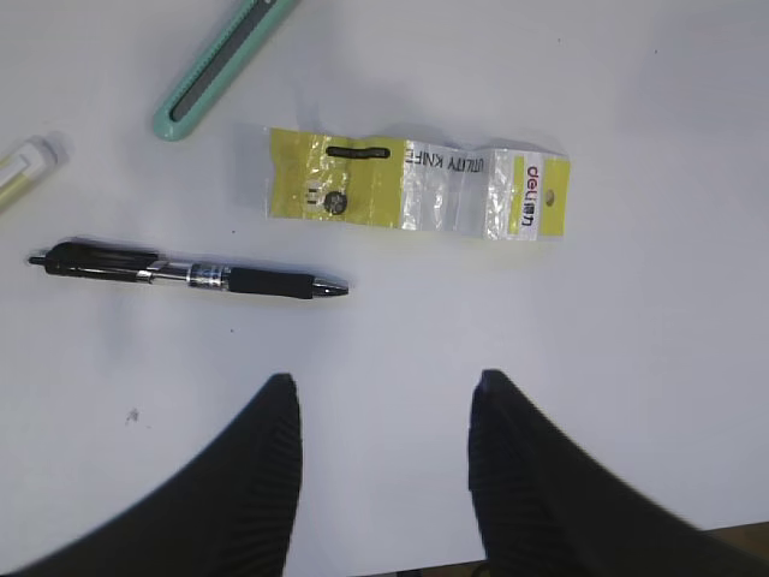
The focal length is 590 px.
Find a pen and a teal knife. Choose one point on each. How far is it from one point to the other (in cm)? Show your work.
Pen: pixel (84, 259), depth ≈ 26.9 cm
Teal knife: pixel (220, 65), depth ≈ 26.0 cm
Difference across the image ≈ 10.6 cm
Depth difference = 26.9 - 26.0 = 0.9 cm
Distance = √(difference across the image² + depth difference²) = √(10.6² + 0.9²) = 10.6 cm
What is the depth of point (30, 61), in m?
0.269
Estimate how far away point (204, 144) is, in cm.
27.1
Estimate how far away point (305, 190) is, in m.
0.265
